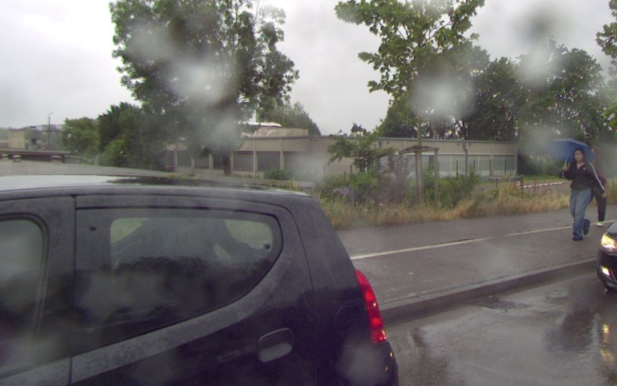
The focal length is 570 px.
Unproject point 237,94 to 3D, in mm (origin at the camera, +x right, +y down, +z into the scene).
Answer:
(-4540, -6136, 36832)

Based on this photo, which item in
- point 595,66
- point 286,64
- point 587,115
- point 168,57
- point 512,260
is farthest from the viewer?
point 595,66

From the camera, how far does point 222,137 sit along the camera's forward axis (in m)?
37.1

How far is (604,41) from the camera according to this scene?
815 inches

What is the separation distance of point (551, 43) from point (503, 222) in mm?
61580

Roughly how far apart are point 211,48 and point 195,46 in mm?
6583

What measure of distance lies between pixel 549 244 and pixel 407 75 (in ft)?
18.7

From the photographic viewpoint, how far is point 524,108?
61910 millimetres

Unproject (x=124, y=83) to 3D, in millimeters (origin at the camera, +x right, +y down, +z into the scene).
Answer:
(-11325, -6564, 35745)

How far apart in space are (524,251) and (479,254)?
85cm

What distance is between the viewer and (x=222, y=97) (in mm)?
36297

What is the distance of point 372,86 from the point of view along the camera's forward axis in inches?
502

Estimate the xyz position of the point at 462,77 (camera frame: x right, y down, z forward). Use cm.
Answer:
(1996, -1435, 7177)

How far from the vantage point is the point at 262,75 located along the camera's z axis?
121ft

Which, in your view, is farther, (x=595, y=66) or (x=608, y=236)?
(x=595, y=66)

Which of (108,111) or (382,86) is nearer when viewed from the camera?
(382,86)

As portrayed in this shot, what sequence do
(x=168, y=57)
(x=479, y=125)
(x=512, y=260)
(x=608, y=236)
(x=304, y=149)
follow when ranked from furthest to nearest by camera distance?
(x=479, y=125) > (x=304, y=149) > (x=168, y=57) > (x=512, y=260) > (x=608, y=236)

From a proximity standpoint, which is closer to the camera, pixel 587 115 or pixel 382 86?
pixel 382 86

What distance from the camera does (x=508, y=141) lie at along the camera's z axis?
6436 centimetres

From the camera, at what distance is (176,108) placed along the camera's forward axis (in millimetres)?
33102

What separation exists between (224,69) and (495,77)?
45.4m

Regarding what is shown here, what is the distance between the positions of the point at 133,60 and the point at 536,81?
4812 cm

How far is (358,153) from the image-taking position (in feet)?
97.6
